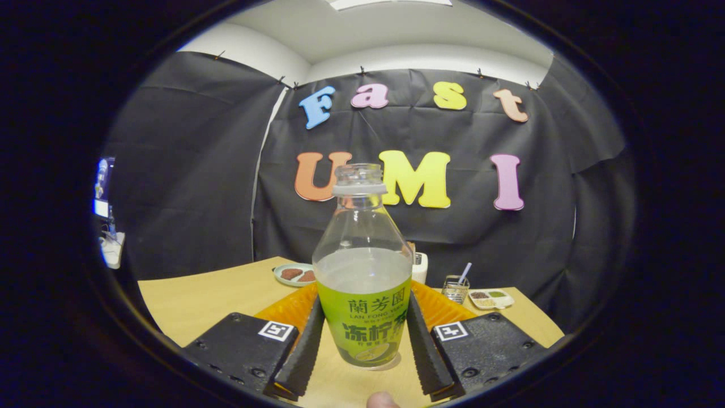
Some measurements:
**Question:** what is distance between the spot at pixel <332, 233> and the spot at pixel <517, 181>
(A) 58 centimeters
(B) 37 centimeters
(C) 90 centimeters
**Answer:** C

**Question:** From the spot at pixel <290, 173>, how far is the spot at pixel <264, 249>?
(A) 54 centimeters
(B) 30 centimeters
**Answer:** A

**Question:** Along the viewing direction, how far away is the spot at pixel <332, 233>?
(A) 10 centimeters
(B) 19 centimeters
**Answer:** A

